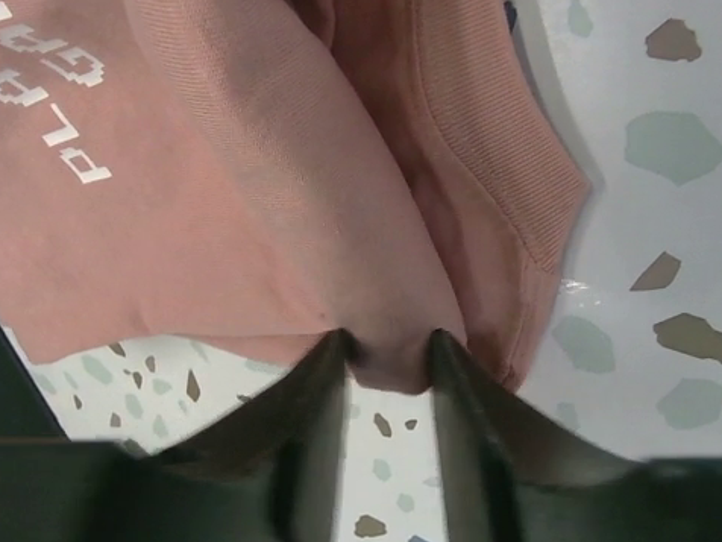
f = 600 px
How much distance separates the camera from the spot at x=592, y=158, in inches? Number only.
5.5
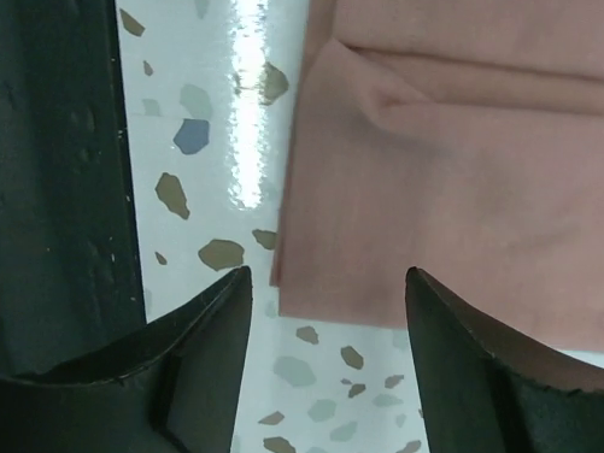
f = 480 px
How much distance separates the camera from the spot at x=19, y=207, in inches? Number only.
7.6
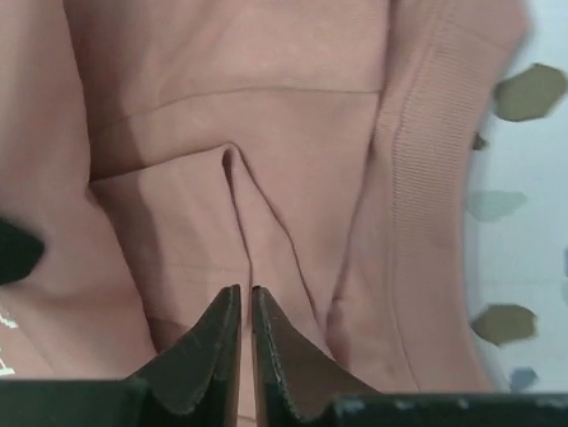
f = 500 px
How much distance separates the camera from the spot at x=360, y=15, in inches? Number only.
6.0
